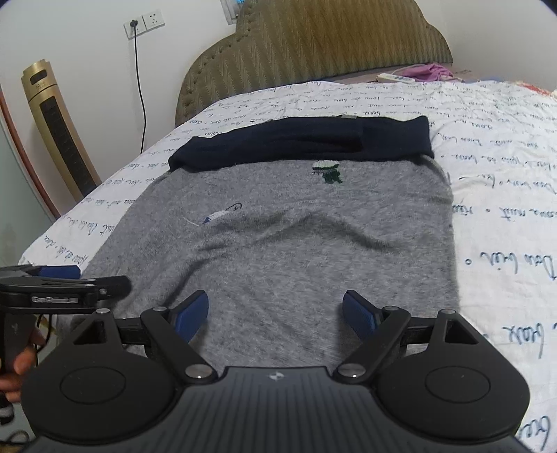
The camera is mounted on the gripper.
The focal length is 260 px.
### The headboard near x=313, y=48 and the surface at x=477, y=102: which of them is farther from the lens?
The headboard near x=313, y=48.

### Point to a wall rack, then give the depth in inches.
No wall rack visible.

